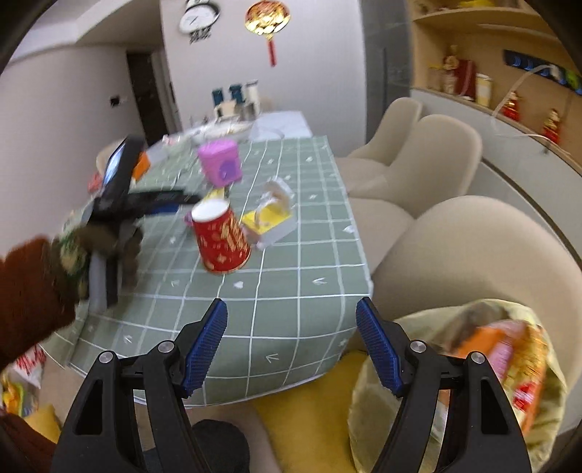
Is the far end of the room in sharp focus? No, it looks blurry
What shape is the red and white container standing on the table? Roughly cylindrical
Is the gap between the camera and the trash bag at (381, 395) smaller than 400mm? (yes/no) yes
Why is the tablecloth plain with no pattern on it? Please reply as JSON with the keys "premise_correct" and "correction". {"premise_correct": false, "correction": "The tablecloth is not plain; it has a pattern of pale lines forming a grid."}
